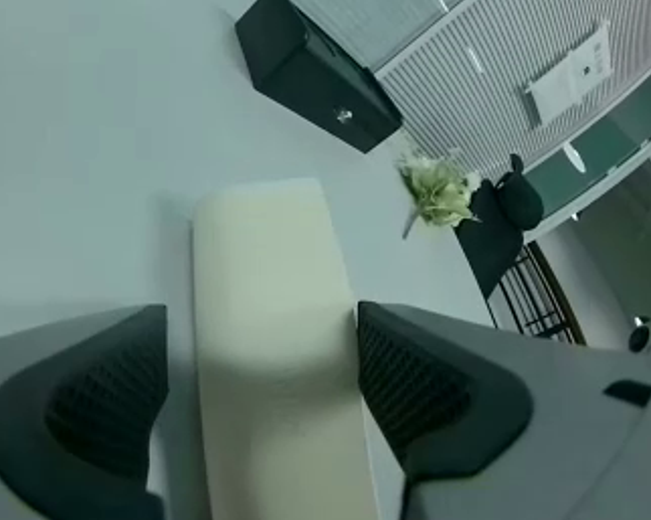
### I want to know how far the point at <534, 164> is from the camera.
63.1 inches

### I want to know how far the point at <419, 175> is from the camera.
22.7 inches

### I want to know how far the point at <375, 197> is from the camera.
16.0 inches

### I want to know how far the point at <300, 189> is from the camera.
4.6 inches

